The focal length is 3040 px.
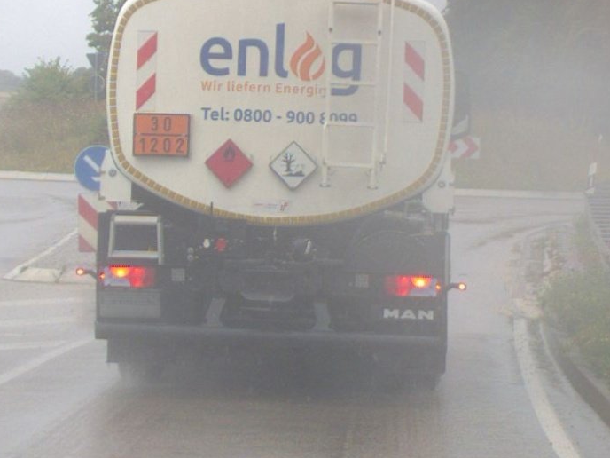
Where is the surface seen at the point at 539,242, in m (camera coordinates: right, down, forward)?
(1.58, 0.09, 20.57)

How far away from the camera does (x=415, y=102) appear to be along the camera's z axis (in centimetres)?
2056

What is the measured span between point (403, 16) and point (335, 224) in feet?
4.81

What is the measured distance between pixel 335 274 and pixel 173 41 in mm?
1930

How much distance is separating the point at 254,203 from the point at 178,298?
2.69ft

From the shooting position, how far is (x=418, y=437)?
20.5 metres

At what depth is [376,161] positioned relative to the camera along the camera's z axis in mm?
20565

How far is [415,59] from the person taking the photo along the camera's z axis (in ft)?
67.4

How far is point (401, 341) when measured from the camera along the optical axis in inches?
812

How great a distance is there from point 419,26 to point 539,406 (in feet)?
8.78

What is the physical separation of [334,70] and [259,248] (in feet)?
4.25

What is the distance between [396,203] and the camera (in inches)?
809

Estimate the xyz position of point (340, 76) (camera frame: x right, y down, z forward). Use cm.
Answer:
(24, -102, 2060)

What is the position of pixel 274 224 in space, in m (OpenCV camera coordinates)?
(-0.21, -0.03, 20.57)

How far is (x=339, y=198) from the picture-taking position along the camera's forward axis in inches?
811

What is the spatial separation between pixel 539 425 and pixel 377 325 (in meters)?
1.28

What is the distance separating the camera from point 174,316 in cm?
2057

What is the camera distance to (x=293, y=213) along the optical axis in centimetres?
2056
